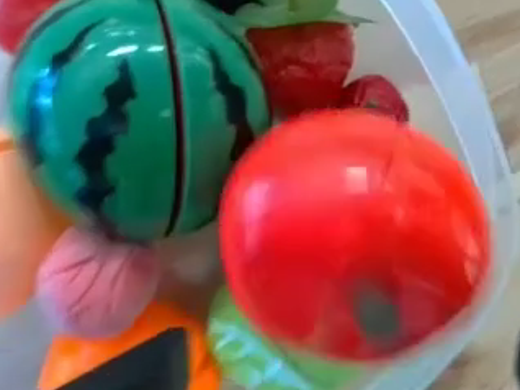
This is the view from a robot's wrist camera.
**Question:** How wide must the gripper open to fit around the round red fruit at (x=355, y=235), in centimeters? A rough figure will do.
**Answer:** about 5 cm

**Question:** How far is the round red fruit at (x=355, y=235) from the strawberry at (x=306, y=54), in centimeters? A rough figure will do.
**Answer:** about 6 cm

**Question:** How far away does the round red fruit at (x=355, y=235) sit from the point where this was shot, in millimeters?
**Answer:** about 93 mm

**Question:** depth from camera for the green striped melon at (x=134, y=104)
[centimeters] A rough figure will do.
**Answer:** about 11 cm

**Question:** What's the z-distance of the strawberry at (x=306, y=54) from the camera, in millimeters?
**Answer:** about 130 mm

